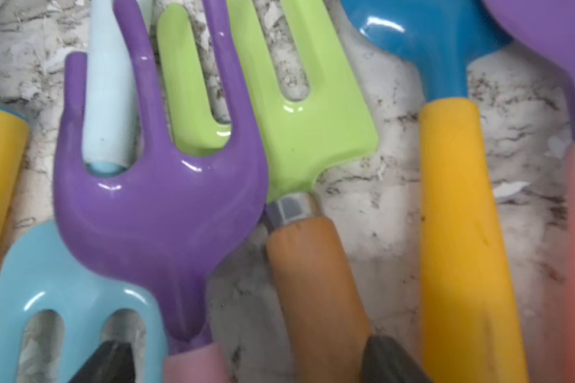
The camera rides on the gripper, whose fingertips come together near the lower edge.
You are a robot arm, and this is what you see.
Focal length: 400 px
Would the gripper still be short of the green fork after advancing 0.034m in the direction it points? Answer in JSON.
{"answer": true}
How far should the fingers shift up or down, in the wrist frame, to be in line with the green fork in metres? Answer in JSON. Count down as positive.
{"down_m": -0.028}
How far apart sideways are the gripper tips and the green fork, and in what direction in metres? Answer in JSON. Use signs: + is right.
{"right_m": 0.027}
